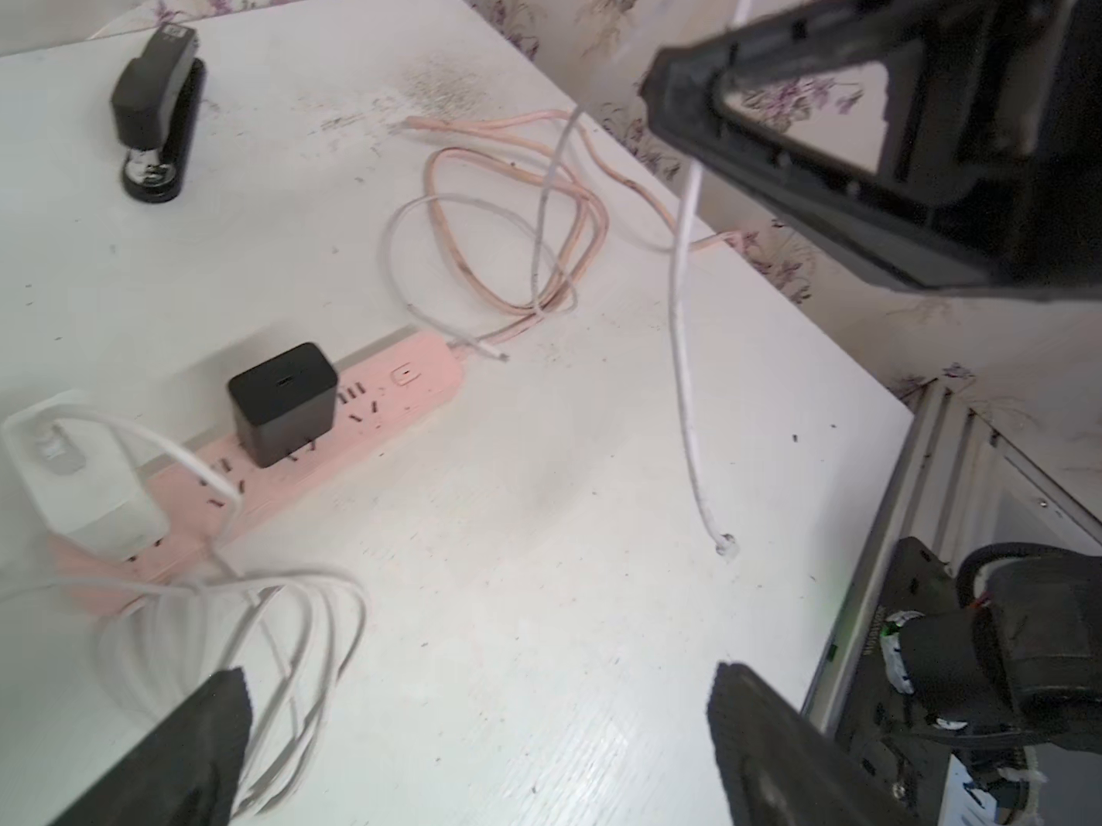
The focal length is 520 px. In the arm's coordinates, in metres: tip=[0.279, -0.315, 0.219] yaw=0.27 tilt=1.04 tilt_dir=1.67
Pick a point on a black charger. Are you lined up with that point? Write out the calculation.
Black charger: at (282, 404)
Spot straight below the gripper: (371, 720)
Gap right in the image ≈ -0.063 m
Gap up in the image ≈ 0.119 m
Image right, in the arm's axes = (cos(yaw), sin(yaw)) = (cos(0.27), sin(0.27)) = (0.964, 0.267)
Image up, in the arm's axes = (-sin(yaw), cos(yaw)) = (-0.267, 0.964)
Move = gap right * image right + gap up * image up = -0.063 * (0.964, 0.267) + 0.119 * (-0.267, 0.964) = (-0.093, 0.098) m
Target = tip + move = (0.279, -0.315) + (-0.093, 0.098) = (0.186, -0.217) m
Distance to move = sqrt((-0.093)^2 + 0.098^2) = 0.135 m
Lined up (within 0.02 m)? 0.135 >= 0.02, so no
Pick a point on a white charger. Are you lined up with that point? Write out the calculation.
White charger: at (89, 479)
Spot straight below the gripper: (371, 720)
Gap right in the image ≈ -0.127 m
Gap up in the image ≈ 0.074 m
Image right, in the arm's axes = (cos(yaw), sin(yaw)) = (cos(0.27), sin(0.27)) = (0.964, 0.267)
Image up, in the arm's axes = (-sin(yaw), cos(yaw)) = (-0.267, 0.964)
Move = gap right * image right + gap up * image up = -0.127 * (0.964, 0.267) + 0.074 * (-0.267, 0.964) = (-0.142, 0.037) m
Target = tip + move = (0.279, -0.315) + (-0.142, 0.037) = (0.137, -0.278) m
Distance to move = sqrt((-0.142)^2 + 0.037^2) = 0.147 m
Lined up (within 0.02 m)? 0.147 >= 0.02, so no
